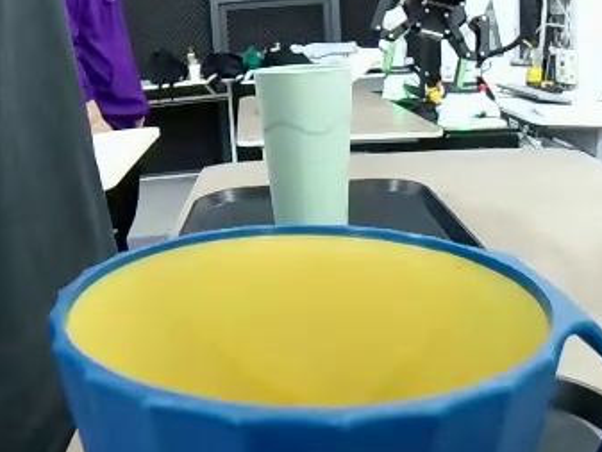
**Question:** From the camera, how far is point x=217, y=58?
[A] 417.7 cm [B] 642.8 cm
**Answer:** A

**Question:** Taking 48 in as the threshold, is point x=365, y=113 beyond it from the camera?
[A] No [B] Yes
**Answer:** B

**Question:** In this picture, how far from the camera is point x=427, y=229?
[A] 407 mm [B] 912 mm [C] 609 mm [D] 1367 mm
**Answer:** C

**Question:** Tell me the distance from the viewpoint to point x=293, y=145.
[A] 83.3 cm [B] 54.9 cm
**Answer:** B

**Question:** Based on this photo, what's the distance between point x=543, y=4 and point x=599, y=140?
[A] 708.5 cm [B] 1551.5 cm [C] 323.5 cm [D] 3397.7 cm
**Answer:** C

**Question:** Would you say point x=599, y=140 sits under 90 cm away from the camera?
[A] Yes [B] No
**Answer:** B

